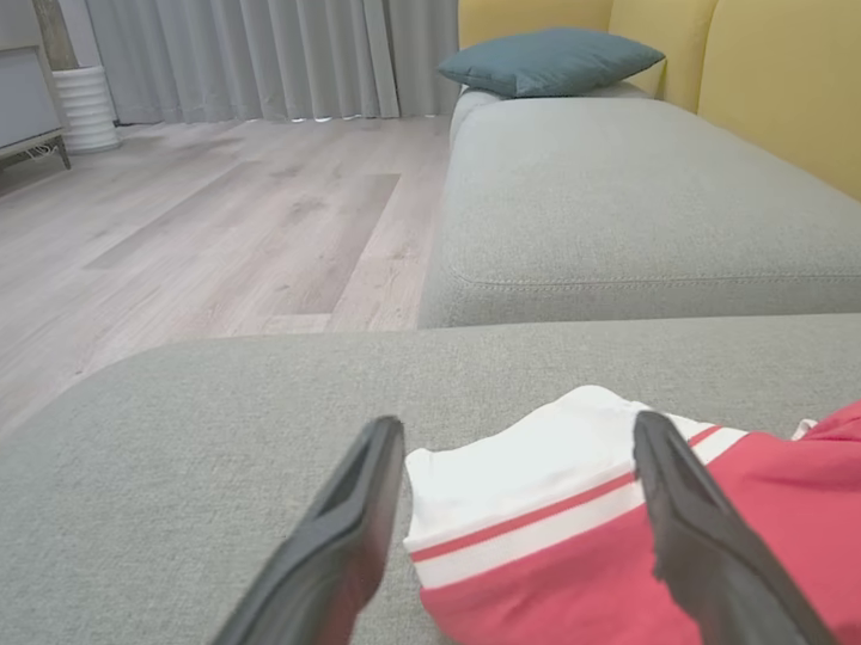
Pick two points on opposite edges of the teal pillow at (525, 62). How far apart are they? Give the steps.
Physical size ≈ 63.3 cm
Edges: (440, 66), (662, 58)
Size in the image = √((662 - 440)² + (66 - 58)²) = 222 px
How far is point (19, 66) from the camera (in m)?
2.163
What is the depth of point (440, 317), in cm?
60.4
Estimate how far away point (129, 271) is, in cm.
147.2
